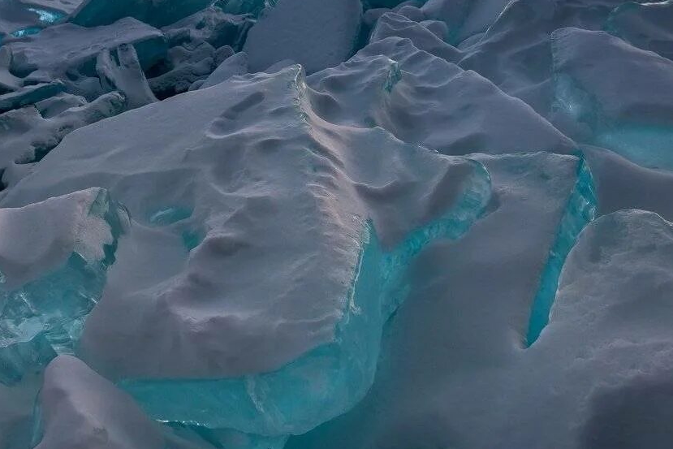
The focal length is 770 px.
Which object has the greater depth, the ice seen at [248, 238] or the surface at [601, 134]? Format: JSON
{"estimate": "surface at [601, 134]"}

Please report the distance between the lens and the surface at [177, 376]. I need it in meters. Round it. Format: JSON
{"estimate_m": 1.5}

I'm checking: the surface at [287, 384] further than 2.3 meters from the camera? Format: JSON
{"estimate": false}

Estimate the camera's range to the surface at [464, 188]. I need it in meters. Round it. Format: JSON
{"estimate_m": 2.0}

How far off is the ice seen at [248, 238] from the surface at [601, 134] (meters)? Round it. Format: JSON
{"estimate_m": 1.4}

